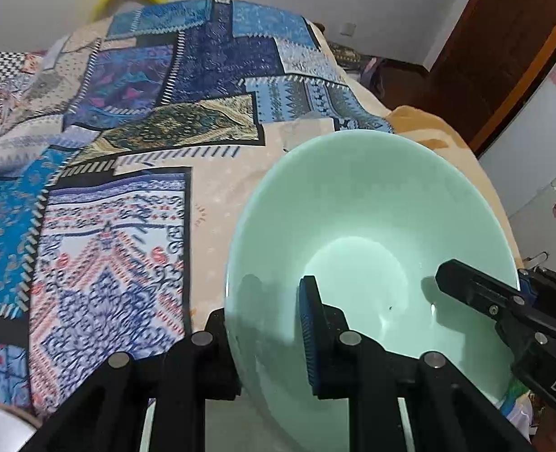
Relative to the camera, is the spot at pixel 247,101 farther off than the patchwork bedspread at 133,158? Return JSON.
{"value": true}
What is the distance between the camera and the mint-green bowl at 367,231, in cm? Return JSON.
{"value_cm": 14.7}
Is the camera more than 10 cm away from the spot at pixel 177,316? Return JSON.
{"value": true}
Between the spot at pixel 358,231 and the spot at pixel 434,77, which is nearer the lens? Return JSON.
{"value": "spot at pixel 358,231"}
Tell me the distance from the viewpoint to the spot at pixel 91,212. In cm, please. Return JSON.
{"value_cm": 23.1}
